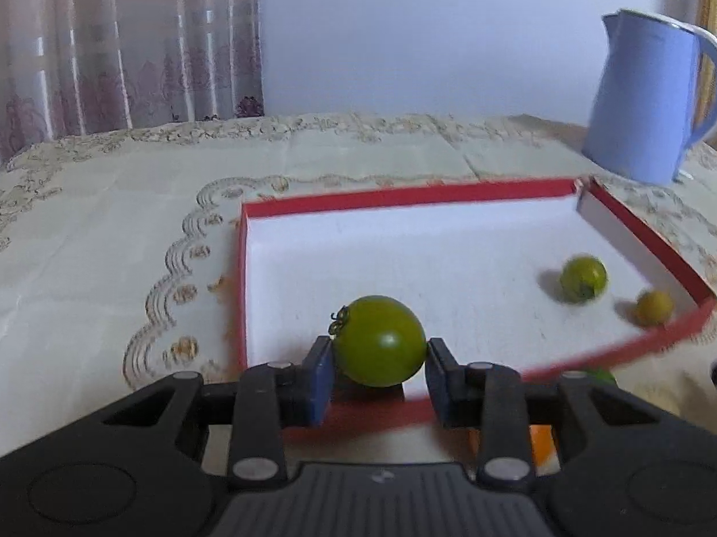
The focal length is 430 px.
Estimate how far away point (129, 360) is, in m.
0.214
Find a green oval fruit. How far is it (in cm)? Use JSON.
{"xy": [583, 278], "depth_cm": 26.5}
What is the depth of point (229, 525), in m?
0.046
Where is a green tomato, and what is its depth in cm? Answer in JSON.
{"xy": [379, 338], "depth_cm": 14.3}
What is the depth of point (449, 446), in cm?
18.7
